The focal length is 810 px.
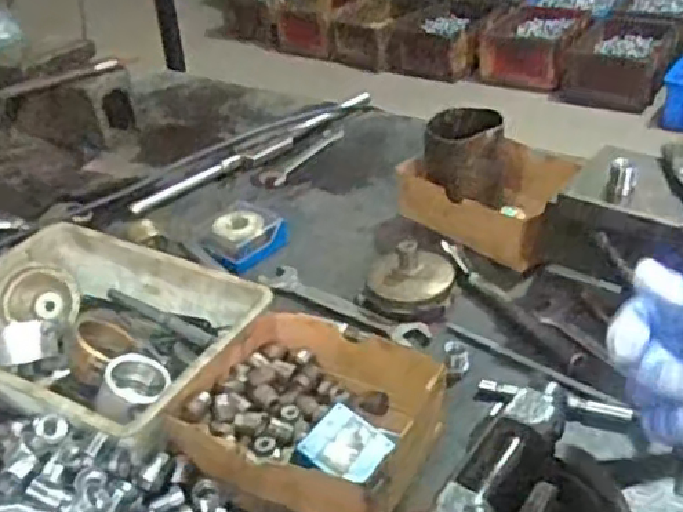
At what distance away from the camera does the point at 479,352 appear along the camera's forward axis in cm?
66.4

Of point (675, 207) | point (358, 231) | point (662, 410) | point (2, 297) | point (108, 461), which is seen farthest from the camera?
point (358, 231)

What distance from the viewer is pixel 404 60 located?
278.9 centimetres

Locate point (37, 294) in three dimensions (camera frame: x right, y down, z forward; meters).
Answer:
(-0.263, 0.033, 0.697)

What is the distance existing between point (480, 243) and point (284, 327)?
22.7 cm

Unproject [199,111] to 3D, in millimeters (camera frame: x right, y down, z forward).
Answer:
(-199, -203, 1128)

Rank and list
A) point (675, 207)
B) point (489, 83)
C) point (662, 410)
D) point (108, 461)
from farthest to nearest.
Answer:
point (489, 83)
point (675, 207)
point (108, 461)
point (662, 410)

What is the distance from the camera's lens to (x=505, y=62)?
2633 millimetres

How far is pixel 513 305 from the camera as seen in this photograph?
70.2 cm

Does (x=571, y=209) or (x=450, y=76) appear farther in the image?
(x=450, y=76)

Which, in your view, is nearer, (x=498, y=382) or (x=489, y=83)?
(x=498, y=382)

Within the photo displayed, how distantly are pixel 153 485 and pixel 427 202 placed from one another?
1.270 feet

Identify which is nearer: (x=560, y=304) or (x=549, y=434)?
(x=549, y=434)

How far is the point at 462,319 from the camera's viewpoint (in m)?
0.696

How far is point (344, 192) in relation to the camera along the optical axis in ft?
2.984

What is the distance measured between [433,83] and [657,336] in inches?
96.37

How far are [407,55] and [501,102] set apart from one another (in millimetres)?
368

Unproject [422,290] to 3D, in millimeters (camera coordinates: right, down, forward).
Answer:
(69, 29, 698)

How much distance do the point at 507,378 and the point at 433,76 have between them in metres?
2.236

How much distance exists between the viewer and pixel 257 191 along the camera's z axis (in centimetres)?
91.6

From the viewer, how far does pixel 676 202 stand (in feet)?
2.010

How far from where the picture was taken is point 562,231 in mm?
679

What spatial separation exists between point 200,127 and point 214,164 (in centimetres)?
19.5
